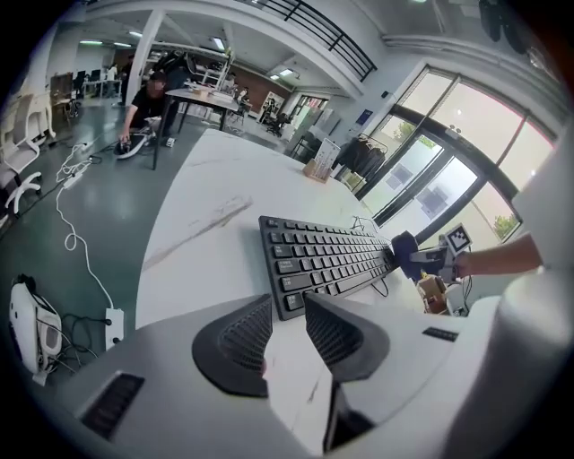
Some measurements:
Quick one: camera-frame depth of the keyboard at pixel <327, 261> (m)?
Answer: 0.186 m
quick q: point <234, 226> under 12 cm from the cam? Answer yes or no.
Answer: no
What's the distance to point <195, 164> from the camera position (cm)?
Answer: 20.9 cm
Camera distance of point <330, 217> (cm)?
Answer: 34.0 cm
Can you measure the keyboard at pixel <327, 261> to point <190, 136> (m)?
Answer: 2.606 m
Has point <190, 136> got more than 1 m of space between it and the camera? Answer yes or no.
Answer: yes
